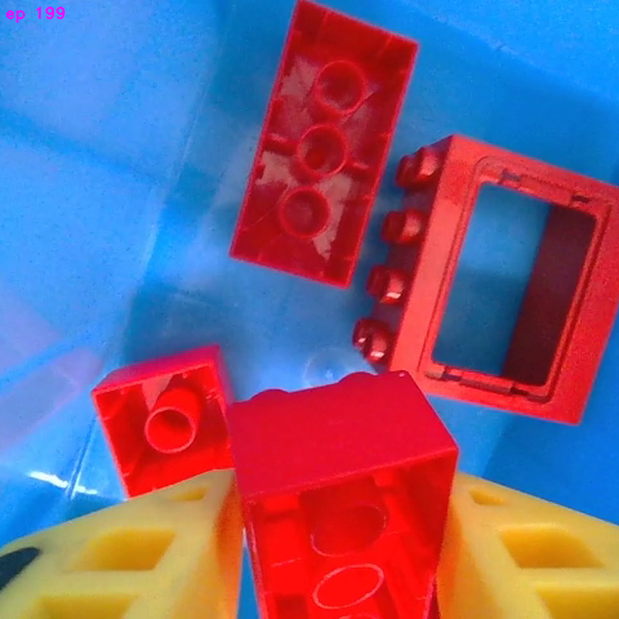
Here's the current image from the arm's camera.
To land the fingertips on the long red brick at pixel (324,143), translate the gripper 0.003 m left, 0.055 m up and 0.065 m forward.
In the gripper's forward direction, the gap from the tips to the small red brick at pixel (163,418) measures 0.036 m.
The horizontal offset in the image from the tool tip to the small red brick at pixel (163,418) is 0.045 m left.
